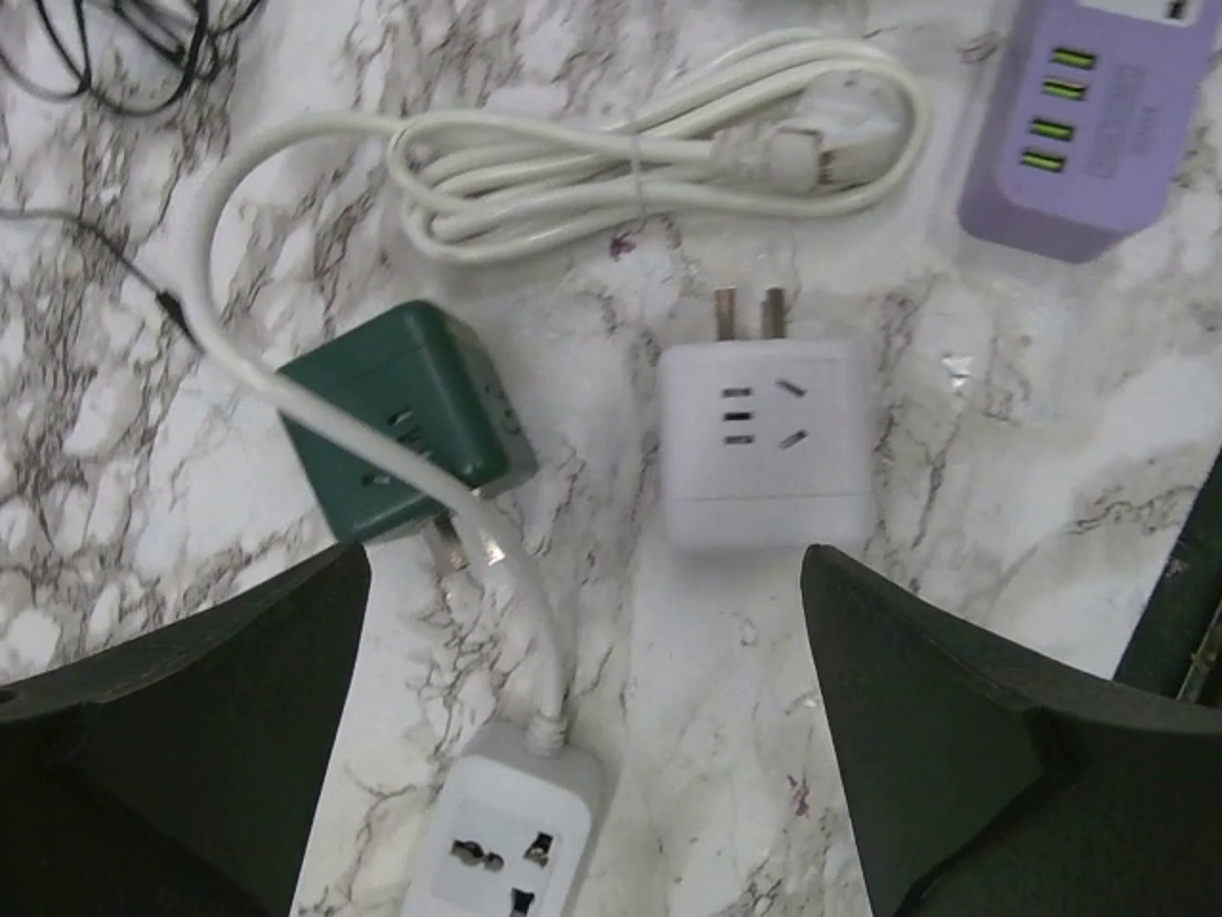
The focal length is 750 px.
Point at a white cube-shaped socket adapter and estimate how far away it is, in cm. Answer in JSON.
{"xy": [766, 419], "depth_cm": 20.1}
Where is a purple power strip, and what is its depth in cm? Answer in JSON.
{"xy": [1083, 138], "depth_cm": 21.8}
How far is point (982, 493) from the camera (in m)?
0.250
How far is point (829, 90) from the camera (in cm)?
21.9
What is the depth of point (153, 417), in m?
0.279
